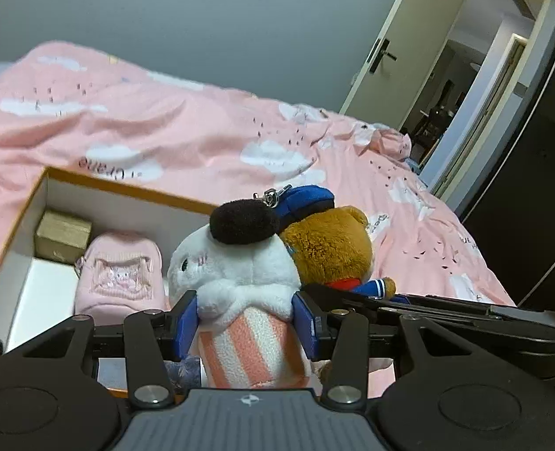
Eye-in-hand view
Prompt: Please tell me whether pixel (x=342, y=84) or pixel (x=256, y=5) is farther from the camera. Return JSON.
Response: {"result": "pixel (x=342, y=84)"}

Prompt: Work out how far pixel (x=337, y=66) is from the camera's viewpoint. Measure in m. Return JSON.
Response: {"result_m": 2.00}

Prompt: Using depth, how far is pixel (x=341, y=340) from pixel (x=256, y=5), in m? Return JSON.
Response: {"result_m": 2.04}

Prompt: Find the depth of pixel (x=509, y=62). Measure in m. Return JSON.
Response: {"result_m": 2.44}

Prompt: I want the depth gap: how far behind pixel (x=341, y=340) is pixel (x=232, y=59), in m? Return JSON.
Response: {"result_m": 1.71}

